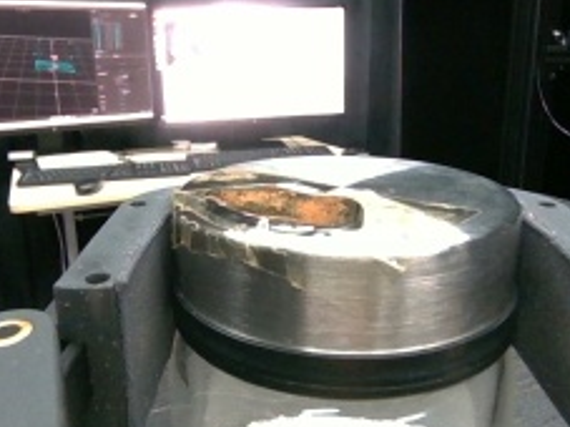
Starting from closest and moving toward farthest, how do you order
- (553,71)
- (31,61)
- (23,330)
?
1. (23,330)
2. (553,71)
3. (31,61)

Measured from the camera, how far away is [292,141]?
6.662 ft

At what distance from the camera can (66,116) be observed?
171.8 cm

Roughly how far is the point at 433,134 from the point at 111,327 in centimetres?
160.3

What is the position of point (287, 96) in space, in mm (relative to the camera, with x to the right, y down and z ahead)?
(9, -425, 1972)

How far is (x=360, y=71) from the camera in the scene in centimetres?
224.4

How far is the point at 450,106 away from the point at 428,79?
117mm

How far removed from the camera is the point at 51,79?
5.483 ft

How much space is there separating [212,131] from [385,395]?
6.582 feet

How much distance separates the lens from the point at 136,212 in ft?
0.313

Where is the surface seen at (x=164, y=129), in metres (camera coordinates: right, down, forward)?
(-0.436, -0.306, 1.966)

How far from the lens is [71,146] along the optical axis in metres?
1.831

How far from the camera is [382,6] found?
2.212 metres

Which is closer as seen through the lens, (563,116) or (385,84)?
(563,116)

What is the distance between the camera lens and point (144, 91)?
1823mm

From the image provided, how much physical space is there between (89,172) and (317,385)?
5.394 ft

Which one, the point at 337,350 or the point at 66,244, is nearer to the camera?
the point at 337,350

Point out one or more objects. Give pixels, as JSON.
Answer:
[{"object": "lid", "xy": [340, 244]}]
